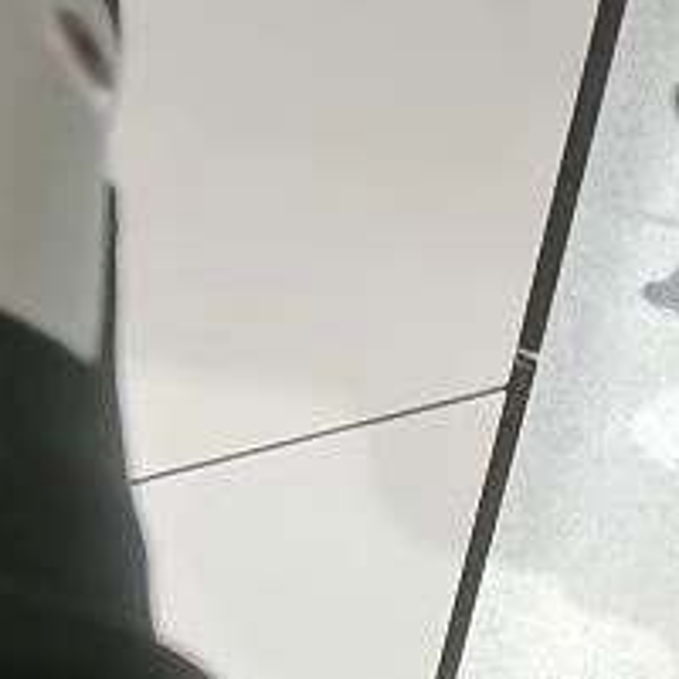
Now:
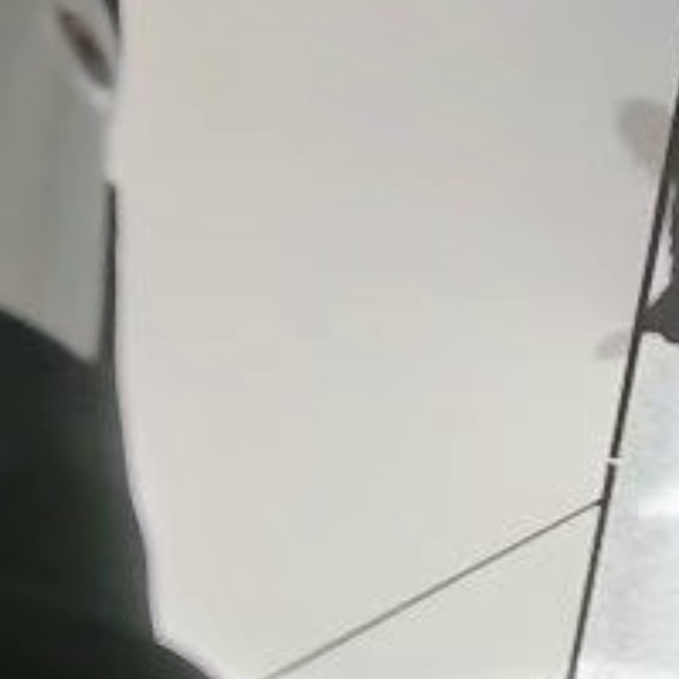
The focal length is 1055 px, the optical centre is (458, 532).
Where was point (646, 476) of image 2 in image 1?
[565, 374]
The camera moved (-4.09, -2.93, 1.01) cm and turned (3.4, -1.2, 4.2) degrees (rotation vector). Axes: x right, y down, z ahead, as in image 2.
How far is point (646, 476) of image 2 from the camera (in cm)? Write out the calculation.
Same point in image 1: (565, 374)
Lens distortion: small
Without the rotation = (565, 374) rotated by (-3.4, 1.2, -4.2) degrees = (577, 429)
Shift in x = 577 - 646 = -69 px
Pixels from centre = 577 - 458 = 119 px
Depth = (focal length × move right - pixels from centre × move ahead) / shift = (1055 × (-4.09) - 119 × 1.01) / (-69) = (-4314.95 - 120.19) / (-69) = -4435.14 / (-69) = 64.3 cm
